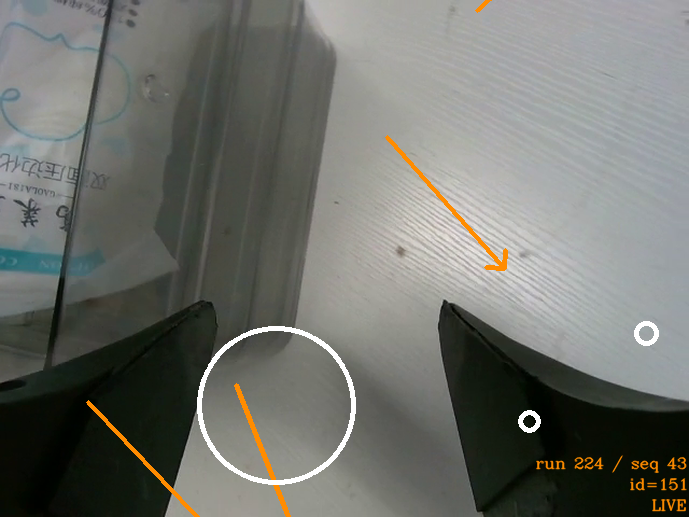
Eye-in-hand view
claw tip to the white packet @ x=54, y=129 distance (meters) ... 0.117
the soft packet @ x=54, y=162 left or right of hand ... left
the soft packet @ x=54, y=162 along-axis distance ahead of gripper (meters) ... 0.042
